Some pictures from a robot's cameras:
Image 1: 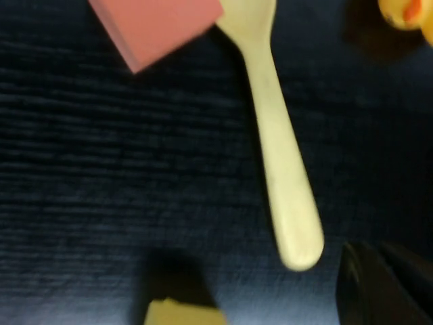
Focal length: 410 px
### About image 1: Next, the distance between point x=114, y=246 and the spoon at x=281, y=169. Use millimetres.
Somewhere around 88 mm.

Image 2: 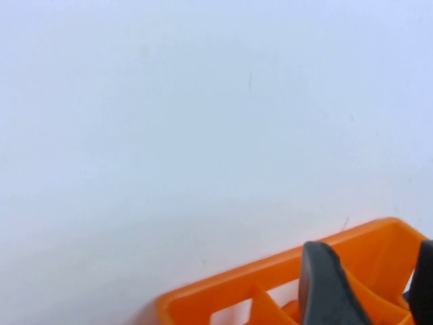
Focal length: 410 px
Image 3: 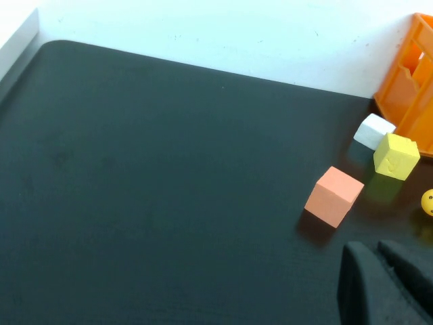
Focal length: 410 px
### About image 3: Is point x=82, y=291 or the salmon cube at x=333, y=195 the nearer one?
Point x=82, y=291, I think.

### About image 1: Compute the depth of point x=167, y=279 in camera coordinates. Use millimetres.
Its depth is about 199 mm.

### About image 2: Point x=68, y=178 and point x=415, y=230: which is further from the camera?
It's point x=415, y=230.

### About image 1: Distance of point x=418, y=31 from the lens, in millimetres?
222 mm, roughly.

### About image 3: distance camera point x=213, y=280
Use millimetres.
About 332 mm from the camera.

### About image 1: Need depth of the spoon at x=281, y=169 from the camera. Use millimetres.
201 mm or so.

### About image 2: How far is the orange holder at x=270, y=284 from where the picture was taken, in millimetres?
About 270 mm.

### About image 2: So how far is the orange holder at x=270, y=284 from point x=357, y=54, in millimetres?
That's roughly 152 mm.

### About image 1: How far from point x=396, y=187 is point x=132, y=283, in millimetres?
approx 152 mm

